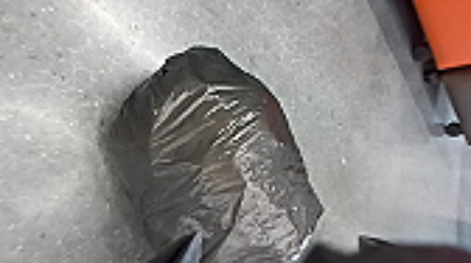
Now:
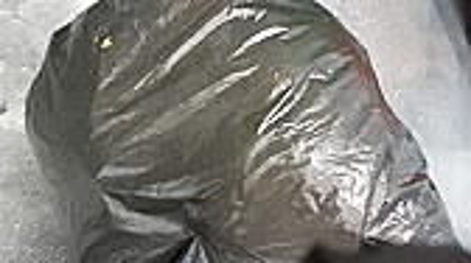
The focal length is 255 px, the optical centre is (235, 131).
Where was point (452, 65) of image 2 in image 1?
[397, 77]
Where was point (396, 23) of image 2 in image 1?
[345, 49]
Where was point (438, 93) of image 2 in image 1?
[381, 101]
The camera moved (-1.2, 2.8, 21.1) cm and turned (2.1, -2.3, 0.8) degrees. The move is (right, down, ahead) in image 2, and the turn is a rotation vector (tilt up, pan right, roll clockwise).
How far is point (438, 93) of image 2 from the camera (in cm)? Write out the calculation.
In image 1: (381, 101)
Lens distortion: small
With the camera's turn undone = (381, 101) rotated by (-2.1, 2.3, -0.8) degrees = (394, 108)
Shift in x = 394 - 438 = -44 px
Pixels from centre = 394 - 235 = 159 px
Depth = (focal length * move right - pixels from centre * move ahead) / shift = (255 * (-1.2) - 159 * 21.1) / (-44) = (-306 - 3354.9) / (-44) = -3660.9 / (-44) = 83.2 cm
